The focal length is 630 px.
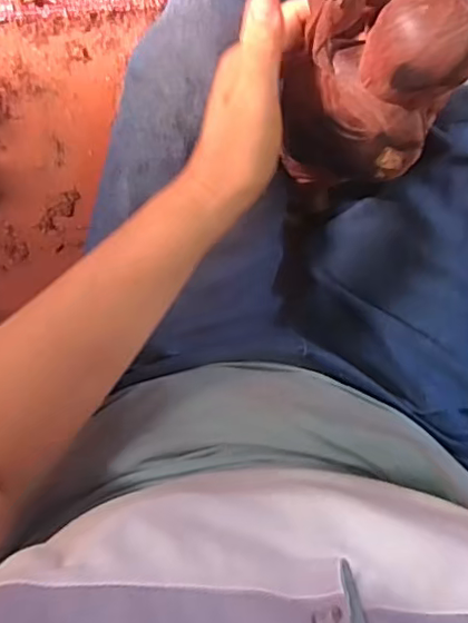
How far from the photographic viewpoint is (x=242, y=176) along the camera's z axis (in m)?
0.33

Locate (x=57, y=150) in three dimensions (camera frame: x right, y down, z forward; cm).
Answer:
(-17.7, -16.6, 63.0)

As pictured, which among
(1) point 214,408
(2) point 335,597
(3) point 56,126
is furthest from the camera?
(3) point 56,126

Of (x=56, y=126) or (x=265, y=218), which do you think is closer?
(x=265, y=218)

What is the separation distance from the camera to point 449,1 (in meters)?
0.24

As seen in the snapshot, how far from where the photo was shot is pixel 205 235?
34.6 cm

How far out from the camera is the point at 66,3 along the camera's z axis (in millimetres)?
611

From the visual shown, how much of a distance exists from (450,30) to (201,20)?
0.21m

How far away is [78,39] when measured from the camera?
2.031ft

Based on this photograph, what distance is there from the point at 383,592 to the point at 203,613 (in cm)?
7.5

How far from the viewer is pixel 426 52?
0.824 ft

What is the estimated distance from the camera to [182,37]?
16.21 inches

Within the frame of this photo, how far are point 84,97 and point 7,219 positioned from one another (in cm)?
14.4

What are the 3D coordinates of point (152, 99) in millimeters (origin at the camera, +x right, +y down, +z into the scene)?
(-57, -151, 427)

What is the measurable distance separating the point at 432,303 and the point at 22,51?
1.529 feet

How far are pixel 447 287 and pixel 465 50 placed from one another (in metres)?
0.25

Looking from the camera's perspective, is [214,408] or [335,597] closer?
[335,597]

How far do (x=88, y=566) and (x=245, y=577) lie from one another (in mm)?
58

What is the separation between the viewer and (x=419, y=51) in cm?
25.2

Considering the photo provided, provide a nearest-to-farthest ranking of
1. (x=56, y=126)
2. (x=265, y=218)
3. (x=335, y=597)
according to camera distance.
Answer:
(x=335, y=597) → (x=265, y=218) → (x=56, y=126)

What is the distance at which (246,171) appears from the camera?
0.33 metres

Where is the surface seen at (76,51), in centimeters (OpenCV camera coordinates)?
(-16.1, -26.9, 62.1)

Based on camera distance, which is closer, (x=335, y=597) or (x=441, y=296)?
(x=335, y=597)
